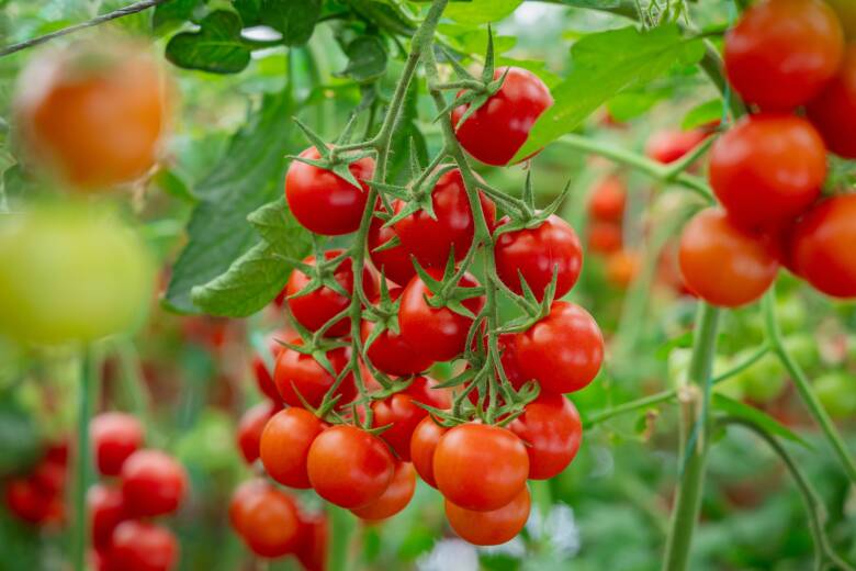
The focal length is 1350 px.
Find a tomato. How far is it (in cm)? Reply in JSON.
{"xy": [93, 113], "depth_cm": 25.9}
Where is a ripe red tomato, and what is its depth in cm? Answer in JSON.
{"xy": [767, 169], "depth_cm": 37.4}
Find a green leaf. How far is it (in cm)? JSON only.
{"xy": [609, 75], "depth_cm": 40.9}
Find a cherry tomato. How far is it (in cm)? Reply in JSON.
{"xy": [442, 223], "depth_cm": 43.7}
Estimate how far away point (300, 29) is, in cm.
51.1
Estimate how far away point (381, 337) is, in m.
0.466
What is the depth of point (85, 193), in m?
0.263
